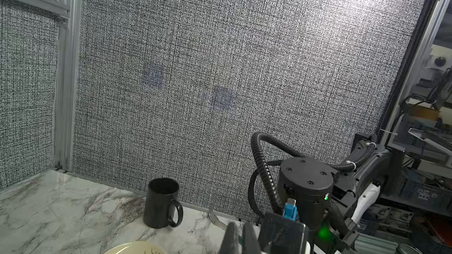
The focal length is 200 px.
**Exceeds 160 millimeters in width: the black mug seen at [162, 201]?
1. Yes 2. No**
2. No

